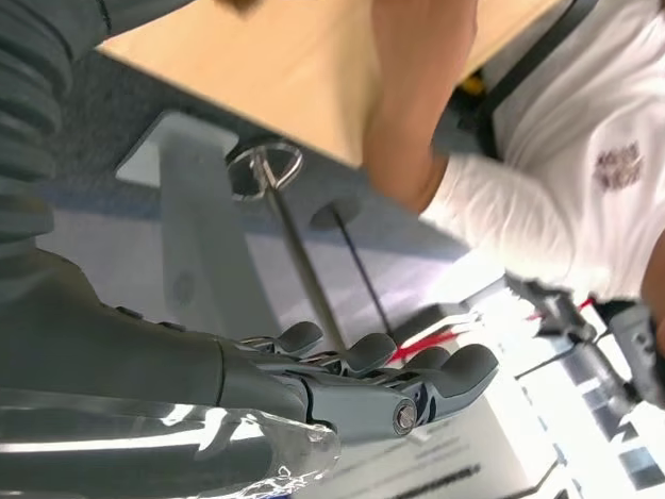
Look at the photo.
In camera coordinates, the surface at (574,211) has a depth of 71.0 centimeters.
The camera sees the surface at (601,175) at a depth of 71.0 centimeters.
The camera depth at the surface at (528,218) is 67.2 centimeters.
The surface at (514,248) has a depth from the camera of 67.7 centimeters.
Seen from the camera, the surface at (462,321) lies at a depth of 675.7 centimeters.
